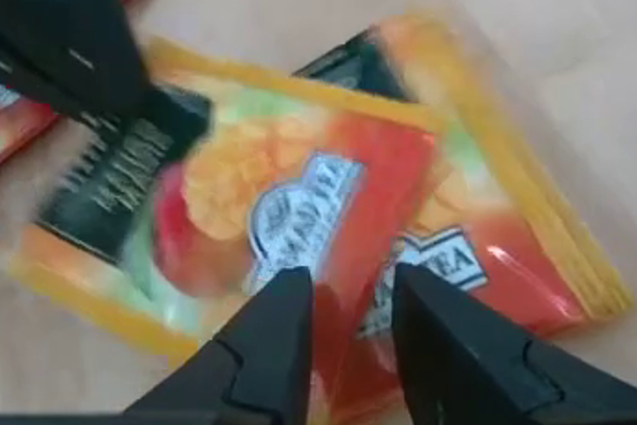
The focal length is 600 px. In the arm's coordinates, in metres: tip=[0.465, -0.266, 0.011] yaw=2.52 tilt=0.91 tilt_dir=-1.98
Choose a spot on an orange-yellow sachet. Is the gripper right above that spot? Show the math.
Orange-yellow sachet: pixel (305, 207)
Where the gripper would land: (347, 282)
Error right in the picture ≈ -0.008 m
Error up in the picture ≈ 0.016 m
Picture right, in the arm's axes = (cos(yaw), sin(yaw)) = (cos(2.52), sin(2.52)) = (-0.813, 0.582)
Picture up, in the arm's axes = (-sin(yaw), cos(yaw)) = (-0.582, -0.813)
Move = error right × picture right + error up × picture up = -0.008 × (-0.813, 0.582) + 0.016 × (-0.582, -0.813) = (-0.003, -0.018) m
Target = tip + move = (0.465, -0.266) + (-0.003, -0.018) = (0.462, -0.284) m
Distance to move = √((-0.003)² + (-0.018)²) = 0.018 m
Lined up (within 0.02 m)? 0.018 < 0.02, so yes
